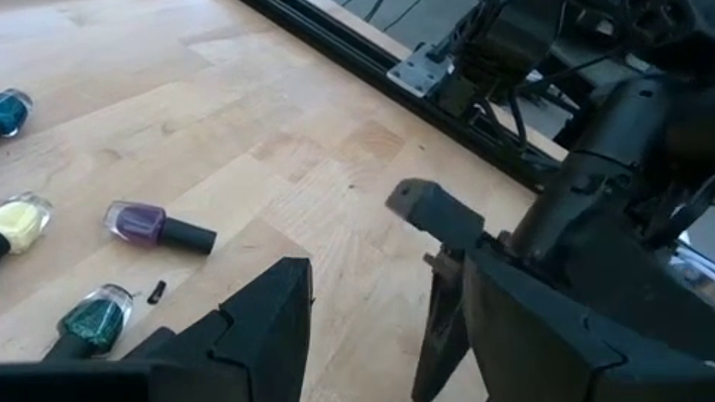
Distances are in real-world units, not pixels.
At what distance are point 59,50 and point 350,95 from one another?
0.278 meters

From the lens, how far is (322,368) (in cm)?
27.2

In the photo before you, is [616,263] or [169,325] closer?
[616,263]

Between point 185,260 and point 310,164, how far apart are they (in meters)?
0.151

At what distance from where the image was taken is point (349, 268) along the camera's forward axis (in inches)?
13.27

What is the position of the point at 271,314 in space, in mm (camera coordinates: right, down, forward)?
(-13, 17, 73)

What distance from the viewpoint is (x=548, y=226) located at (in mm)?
228

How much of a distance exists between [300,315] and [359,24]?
2.158 ft

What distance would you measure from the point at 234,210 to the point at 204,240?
1.96 inches

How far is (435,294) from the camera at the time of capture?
0.858ft

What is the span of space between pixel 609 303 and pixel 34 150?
1.061 ft

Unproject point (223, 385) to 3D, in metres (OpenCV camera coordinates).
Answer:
(-0.014, 0.019, 0.051)

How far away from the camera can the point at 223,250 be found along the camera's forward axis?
11.78 inches

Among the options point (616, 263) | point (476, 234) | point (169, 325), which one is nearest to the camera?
point (616, 263)

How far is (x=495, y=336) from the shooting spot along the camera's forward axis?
89 mm

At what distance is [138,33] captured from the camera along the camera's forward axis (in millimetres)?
431

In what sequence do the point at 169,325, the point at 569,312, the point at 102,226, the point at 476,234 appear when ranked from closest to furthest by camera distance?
1. the point at 569,312
2. the point at 476,234
3. the point at 169,325
4. the point at 102,226

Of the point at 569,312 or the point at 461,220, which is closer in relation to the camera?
the point at 569,312

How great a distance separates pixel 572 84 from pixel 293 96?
0.550 m

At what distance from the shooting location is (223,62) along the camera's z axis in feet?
1.499

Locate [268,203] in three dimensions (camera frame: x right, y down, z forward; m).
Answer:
(-0.065, 0.002, 0.346)

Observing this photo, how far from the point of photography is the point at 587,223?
0.218m

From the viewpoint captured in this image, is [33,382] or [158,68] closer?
[33,382]
